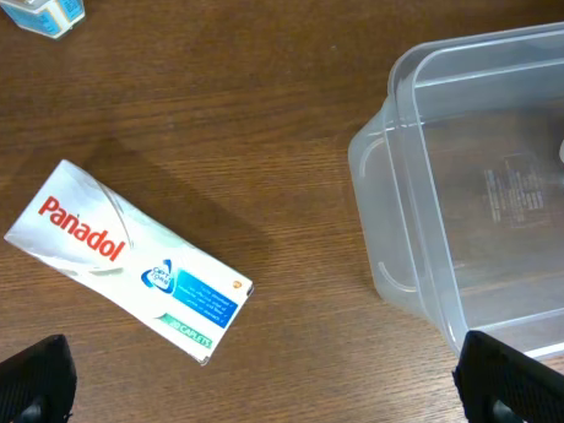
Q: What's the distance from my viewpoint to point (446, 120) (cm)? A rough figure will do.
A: Approx. 27 cm
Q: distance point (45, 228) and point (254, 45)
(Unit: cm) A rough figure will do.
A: Approx. 16 cm
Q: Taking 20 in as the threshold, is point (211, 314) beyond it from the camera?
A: No
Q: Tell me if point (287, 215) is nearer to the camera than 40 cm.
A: Yes
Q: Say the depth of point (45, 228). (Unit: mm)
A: Approx. 197 mm
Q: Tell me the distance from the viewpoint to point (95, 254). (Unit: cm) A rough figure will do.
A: Approx. 20 cm
